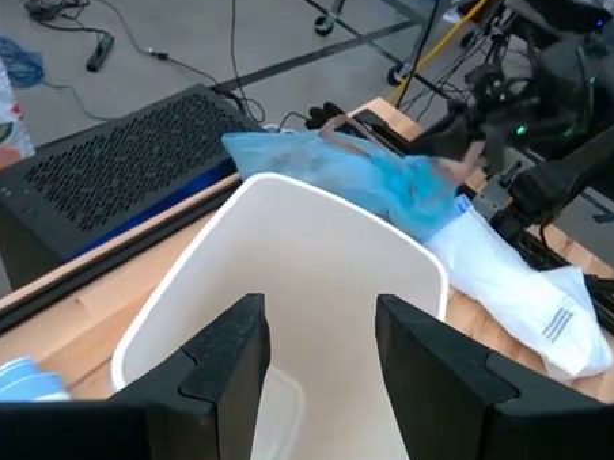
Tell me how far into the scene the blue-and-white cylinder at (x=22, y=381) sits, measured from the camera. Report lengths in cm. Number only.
41.9
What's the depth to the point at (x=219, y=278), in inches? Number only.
14.0
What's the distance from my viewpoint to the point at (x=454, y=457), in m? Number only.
0.069
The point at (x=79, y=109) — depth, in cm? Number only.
172.5
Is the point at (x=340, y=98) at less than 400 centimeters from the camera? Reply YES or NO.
YES
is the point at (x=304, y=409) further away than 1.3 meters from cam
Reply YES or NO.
NO
